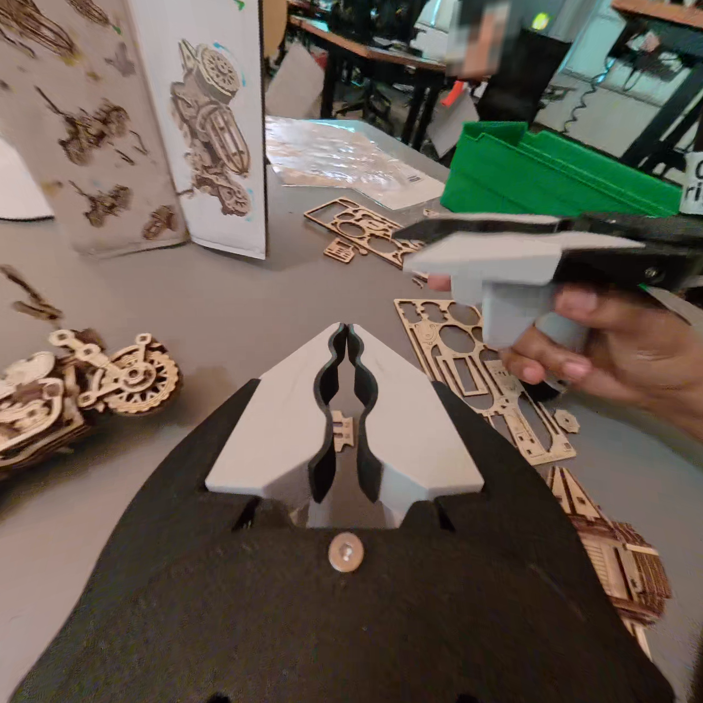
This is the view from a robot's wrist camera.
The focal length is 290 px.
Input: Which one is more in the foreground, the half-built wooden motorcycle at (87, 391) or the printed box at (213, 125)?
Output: The half-built wooden motorcycle is nearer the lens.
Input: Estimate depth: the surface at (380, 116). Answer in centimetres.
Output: Maybe 319 cm.
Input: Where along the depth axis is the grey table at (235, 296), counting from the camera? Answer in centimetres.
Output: Close to 24 cm.
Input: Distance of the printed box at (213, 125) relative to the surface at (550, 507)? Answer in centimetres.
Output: Roughly 28 cm in a straight line.
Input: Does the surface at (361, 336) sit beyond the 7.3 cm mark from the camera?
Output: Yep
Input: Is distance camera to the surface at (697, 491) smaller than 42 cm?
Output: Yep
